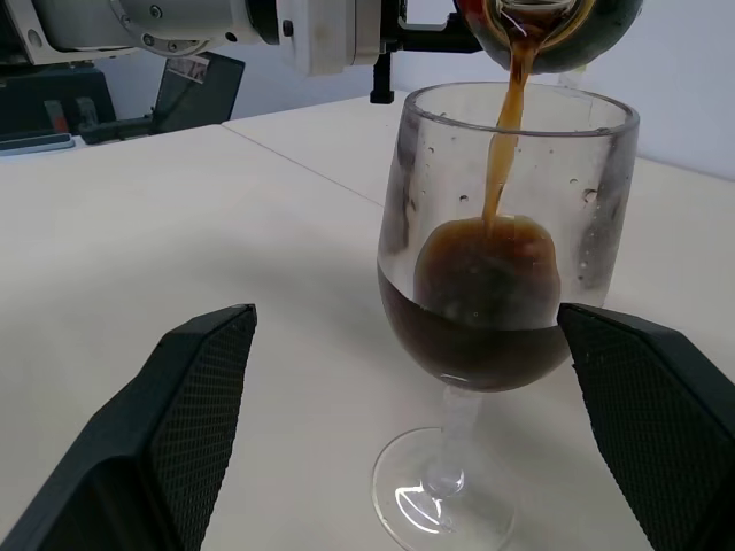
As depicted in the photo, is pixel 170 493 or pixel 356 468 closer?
pixel 170 493

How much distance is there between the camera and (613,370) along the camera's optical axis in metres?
0.08

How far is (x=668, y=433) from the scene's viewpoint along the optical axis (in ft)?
0.22

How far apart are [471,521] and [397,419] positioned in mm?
64

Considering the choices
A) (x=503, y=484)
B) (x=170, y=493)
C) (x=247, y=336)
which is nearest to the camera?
(x=170, y=493)

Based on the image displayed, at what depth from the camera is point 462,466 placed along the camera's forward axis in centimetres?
22.8

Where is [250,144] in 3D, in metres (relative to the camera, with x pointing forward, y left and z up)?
(0.659, 0.155, 0.182)

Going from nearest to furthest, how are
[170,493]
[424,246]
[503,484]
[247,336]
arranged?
[170,493] < [247,336] < [424,246] < [503,484]

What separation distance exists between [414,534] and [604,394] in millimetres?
154

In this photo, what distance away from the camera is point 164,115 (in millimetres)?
1031

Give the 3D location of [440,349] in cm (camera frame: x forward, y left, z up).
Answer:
(14.1, -2.5, -2.5)

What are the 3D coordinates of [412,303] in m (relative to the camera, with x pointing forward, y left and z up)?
(0.144, -0.017, -0.011)

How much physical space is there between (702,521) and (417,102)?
0.12 meters

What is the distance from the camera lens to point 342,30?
0.16 m

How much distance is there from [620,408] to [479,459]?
0.17 meters

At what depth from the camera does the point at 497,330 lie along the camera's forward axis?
0.428 feet

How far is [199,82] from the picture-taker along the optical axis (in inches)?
37.61

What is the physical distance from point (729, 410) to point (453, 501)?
0.589 ft

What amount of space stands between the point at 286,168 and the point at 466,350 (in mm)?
485

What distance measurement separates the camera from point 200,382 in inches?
2.78

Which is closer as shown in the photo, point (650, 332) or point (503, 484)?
point (650, 332)

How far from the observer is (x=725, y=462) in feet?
0.19
